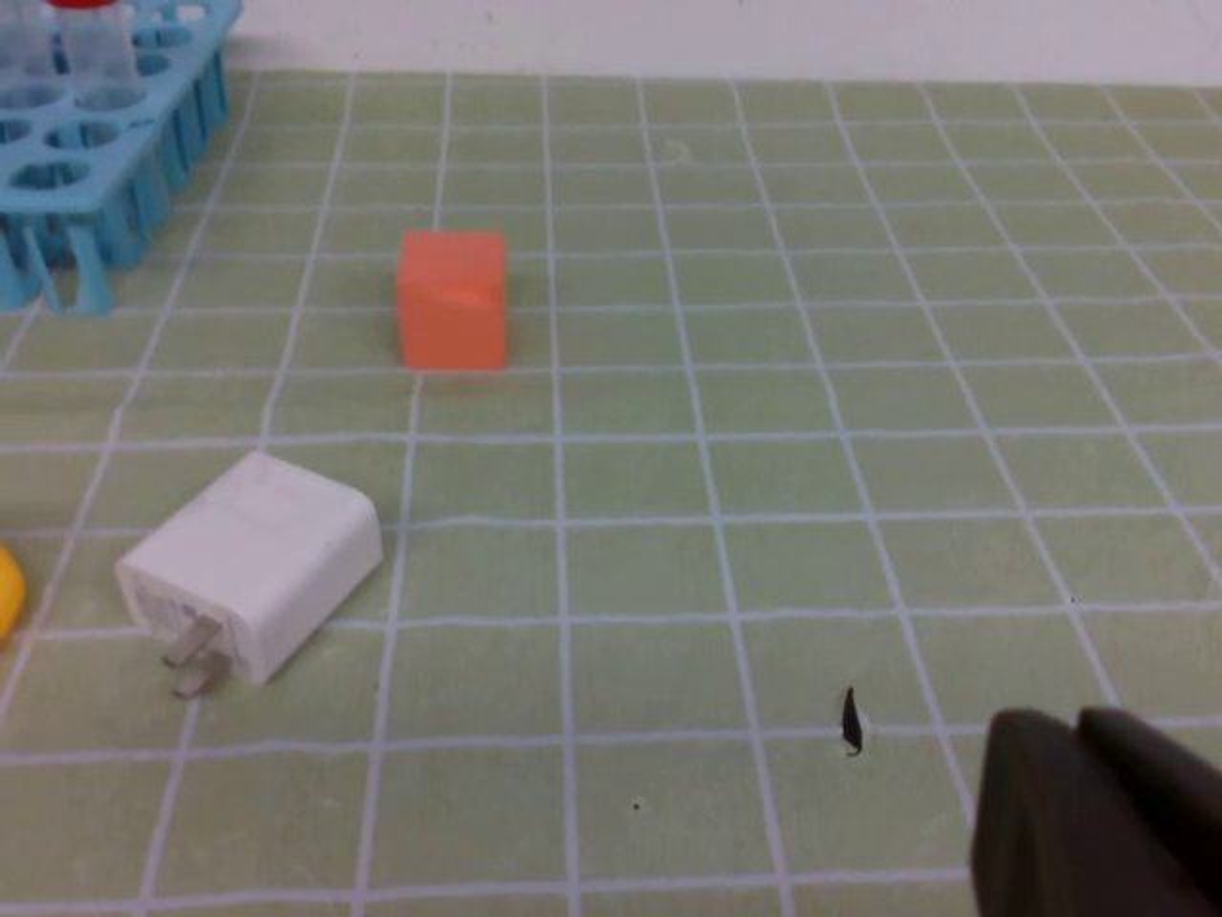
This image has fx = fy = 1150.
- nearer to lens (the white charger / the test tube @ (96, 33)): white charger
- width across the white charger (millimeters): 66
